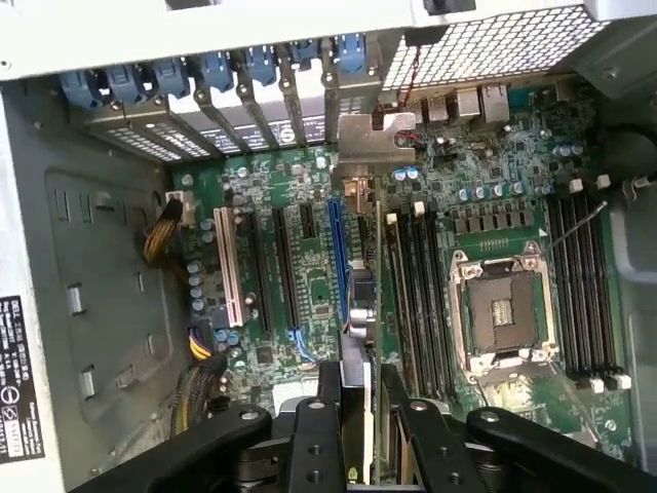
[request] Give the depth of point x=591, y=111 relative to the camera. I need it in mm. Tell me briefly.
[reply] Point x=591, y=111 is at a depth of 300 mm.
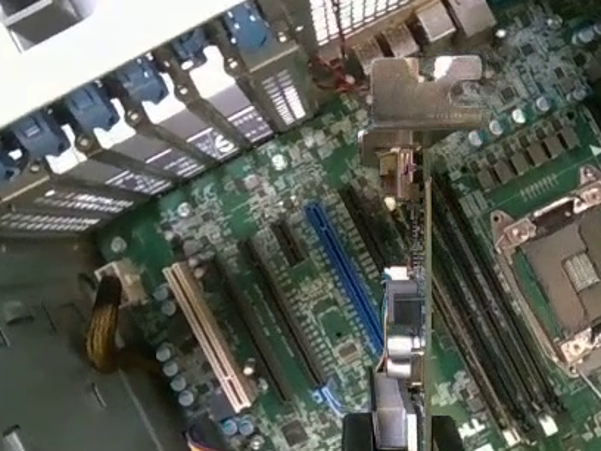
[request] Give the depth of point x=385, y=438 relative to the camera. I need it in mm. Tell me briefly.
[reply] Point x=385, y=438 is at a depth of 129 mm.
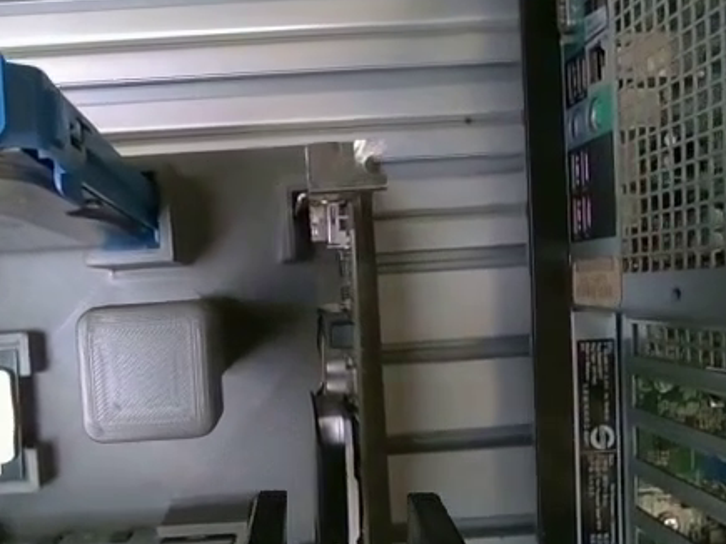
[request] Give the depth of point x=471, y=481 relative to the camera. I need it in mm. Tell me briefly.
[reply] Point x=471, y=481 is at a depth of 286 mm.
